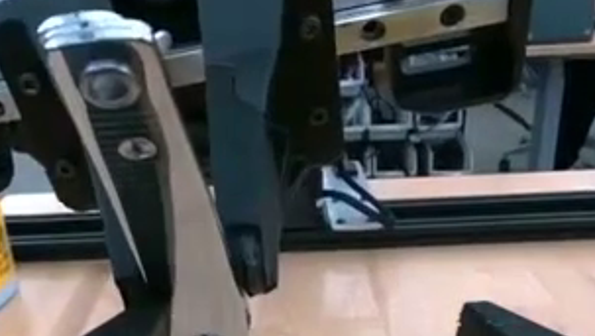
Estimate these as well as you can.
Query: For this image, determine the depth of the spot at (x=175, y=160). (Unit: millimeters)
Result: Estimated at 105 millimeters.
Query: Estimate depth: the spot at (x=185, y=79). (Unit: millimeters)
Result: Approximately 169 millimeters.
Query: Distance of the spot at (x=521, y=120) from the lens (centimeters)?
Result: Estimated at 361.5 centimeters.
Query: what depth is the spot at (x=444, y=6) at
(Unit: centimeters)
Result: I'd say 16.8 centimeters.
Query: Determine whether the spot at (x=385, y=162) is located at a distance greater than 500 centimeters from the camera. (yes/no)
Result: no
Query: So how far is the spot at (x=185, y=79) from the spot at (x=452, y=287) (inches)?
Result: Somewhere around 16.5 inches.
